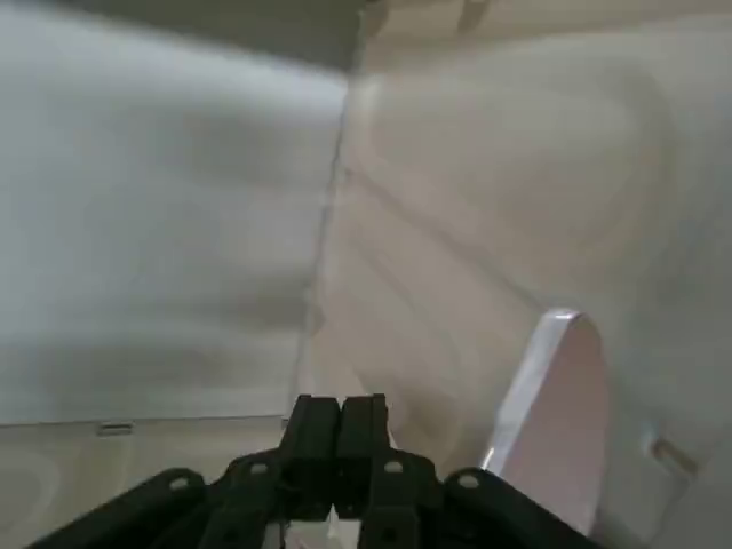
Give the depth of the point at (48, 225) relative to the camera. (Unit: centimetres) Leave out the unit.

20.4

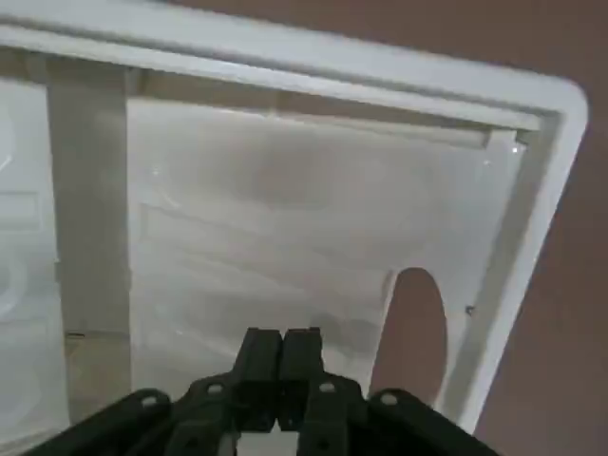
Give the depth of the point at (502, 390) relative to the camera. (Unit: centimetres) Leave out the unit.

47.0

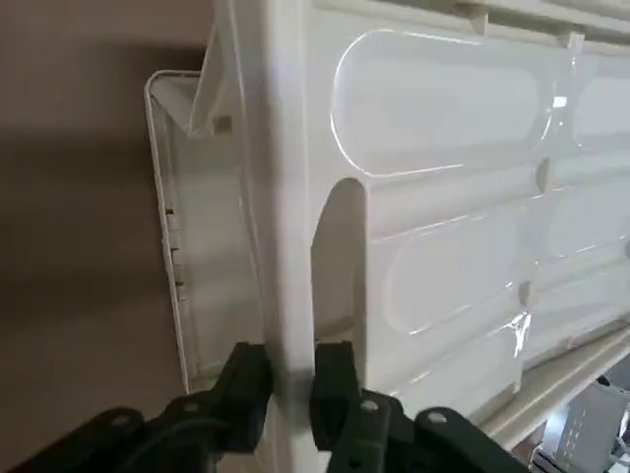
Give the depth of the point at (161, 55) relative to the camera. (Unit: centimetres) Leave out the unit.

27.5

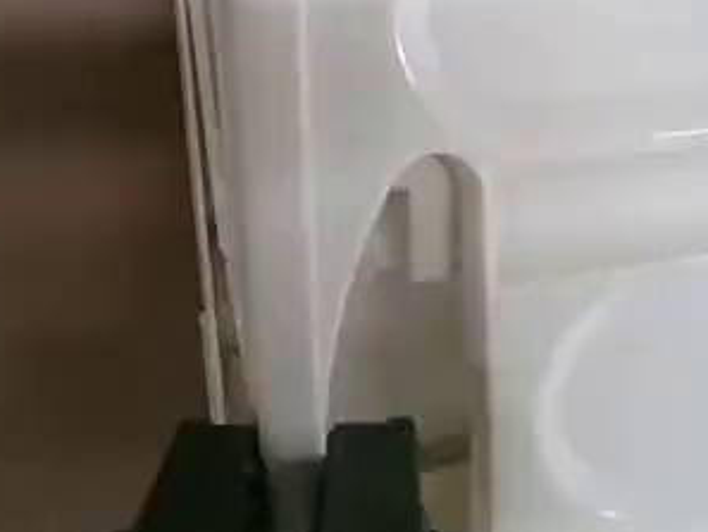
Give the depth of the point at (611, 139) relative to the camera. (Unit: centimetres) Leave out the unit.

16.5

